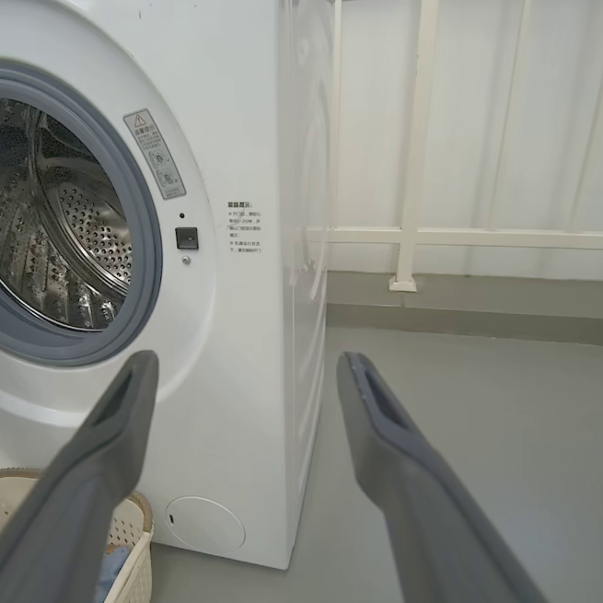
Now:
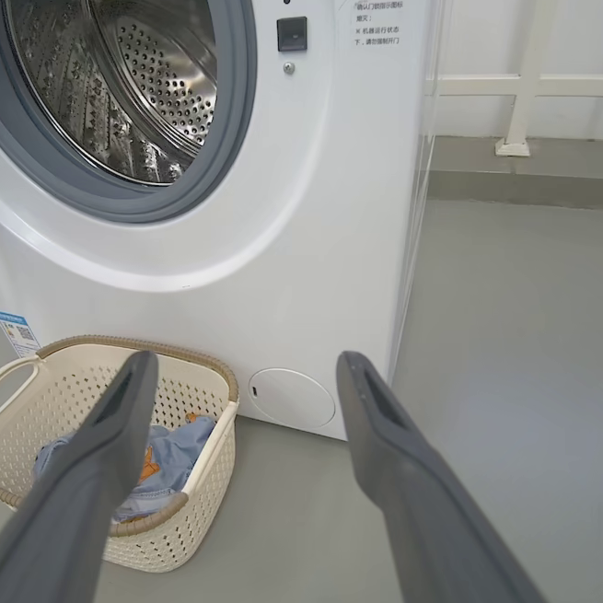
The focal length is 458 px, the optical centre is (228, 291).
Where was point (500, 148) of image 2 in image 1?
[392, 284]
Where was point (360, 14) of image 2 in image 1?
[232, 232]
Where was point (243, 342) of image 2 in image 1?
[157, 474]
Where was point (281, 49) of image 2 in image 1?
[179, 247]
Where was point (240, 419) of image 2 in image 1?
[157, 548]
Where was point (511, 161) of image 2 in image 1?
[401, 296]
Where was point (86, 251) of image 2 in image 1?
[15, 389]
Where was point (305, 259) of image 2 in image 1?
[205, 402]
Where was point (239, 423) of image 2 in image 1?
[156, 552]
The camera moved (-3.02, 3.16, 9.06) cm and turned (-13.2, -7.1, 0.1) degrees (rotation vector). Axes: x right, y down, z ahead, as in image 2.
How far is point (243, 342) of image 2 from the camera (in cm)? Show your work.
In image 1: (157, 474)
Lens distortion: small
Without the rotation = (157, 474) rotated by (13.2, 7.1, -0.1) degrees = (217, 359)
Disparity in x = 217 - 243 = -26 px
Pixels from centre = 217 - 228 = -11 px
Depth = (focal length * move right - pixels from centre * move ahead) / disparity = (458 * (-3.02) - (-11) * 9.06) / (-26) = (-1383.16 - (-99.66)) / (-26) = -1283.5 / (-26) = 49.4 cm
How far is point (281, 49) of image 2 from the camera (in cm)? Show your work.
In image 1: (179, 247)
Lens distortion: small
Without the rotation = (179, 247) rotated by (13.2, 7.1, -0.1) degrees = (235, 137)
Disparity in y = 137 - 49 = 88 px
Pixels from centre = 137 - 291 = -154 px
Depth = (focal length * move down - pixels from centre * move ahead) / disparity = (458 * 3.16 - (-154) * 9.06) / 88 = (1447.28 - (-1395.24)) / 88 = 2842.52 / 88 = 32.3 cm
